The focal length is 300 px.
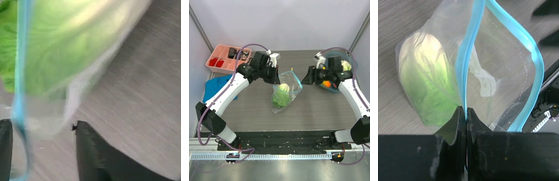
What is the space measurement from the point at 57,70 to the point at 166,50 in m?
0.127

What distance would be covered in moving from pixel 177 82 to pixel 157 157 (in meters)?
0.083

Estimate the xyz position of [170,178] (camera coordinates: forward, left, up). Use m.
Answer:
(0.327, -0.084, -0.093)

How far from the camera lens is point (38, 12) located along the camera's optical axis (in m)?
0.244

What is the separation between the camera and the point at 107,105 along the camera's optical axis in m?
0.355

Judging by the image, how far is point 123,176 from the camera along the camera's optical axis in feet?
0.262

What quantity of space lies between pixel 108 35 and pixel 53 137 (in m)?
0.185

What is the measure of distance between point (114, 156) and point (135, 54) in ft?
0.826

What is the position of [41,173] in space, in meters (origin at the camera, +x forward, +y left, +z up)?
(0.401, 0.068, -0.114)

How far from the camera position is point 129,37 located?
34.0cm

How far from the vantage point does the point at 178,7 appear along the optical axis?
0.317 metres

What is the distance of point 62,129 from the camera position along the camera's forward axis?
1.244ft

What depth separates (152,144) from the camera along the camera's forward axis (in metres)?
0.334

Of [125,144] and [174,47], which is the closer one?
[174,47]

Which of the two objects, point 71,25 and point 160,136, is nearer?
point 71,25

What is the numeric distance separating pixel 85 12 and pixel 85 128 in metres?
0.139

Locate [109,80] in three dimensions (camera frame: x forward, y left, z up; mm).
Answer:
(353, -21, 11)

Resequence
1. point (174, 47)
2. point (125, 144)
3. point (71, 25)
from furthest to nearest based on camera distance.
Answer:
1. point (125, 144)
2. point (174, 47)
3. point (71, 25)

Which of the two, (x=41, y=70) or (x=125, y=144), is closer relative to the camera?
(x=41, y=70)

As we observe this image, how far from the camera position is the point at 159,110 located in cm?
32.9

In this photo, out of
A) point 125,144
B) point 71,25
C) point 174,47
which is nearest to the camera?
point 71,25

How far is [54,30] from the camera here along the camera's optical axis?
0.246m

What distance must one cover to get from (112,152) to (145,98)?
240 millimetres
